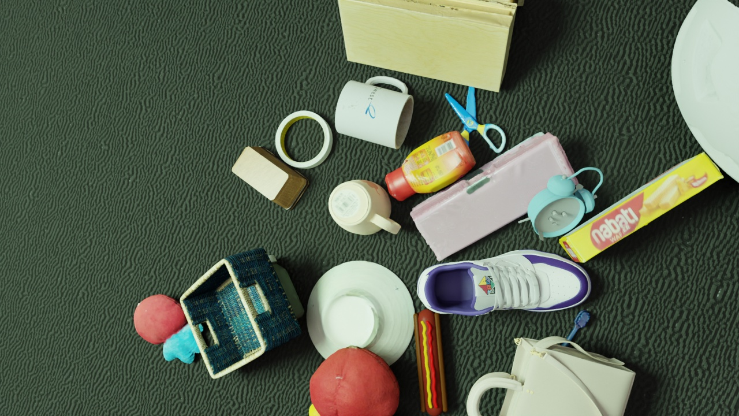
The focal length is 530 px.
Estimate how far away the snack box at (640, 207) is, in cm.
71.3
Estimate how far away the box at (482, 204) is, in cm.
78.8
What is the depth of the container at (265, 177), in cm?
85.8
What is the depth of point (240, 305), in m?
0.77
